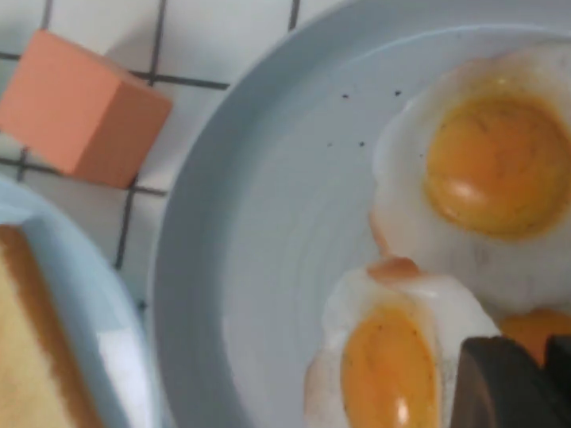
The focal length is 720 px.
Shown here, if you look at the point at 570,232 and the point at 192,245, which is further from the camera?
the point at 192,245

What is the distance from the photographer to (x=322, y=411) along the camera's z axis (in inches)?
6.46

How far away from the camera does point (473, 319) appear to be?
0.457 ft

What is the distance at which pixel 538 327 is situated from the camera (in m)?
0.192

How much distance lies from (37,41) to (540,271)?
17.0cm

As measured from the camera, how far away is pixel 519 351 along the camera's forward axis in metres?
0.104

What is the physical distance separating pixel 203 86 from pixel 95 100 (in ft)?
0.134

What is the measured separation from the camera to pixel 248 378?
0.785 feet

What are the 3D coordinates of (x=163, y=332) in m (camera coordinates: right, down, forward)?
(-0.040, 0.039, 0.234)

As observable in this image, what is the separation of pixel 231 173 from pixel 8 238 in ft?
0.278

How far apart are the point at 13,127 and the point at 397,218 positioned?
0.422 feet

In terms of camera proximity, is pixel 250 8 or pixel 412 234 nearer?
pixel 412 234

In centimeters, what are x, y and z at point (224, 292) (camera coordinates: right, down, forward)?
(-2.1, 2.7, 24.3)

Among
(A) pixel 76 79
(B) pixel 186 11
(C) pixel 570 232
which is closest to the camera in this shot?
(C) pixel 570 232

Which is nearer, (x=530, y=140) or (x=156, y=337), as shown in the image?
(x=530, y=140)

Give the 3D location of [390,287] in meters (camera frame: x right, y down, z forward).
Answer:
(0.022, 0.015, 0.151)

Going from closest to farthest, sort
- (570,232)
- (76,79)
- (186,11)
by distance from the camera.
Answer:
(570,232)
(76,79)
(186,11)

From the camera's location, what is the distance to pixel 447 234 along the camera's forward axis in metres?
0.210

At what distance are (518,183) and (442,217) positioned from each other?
0.024 metres

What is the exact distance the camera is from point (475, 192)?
20.0cm

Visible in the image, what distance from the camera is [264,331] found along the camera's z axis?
239 millimetres

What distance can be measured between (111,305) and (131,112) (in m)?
0.071

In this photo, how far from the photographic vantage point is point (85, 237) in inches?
9.34
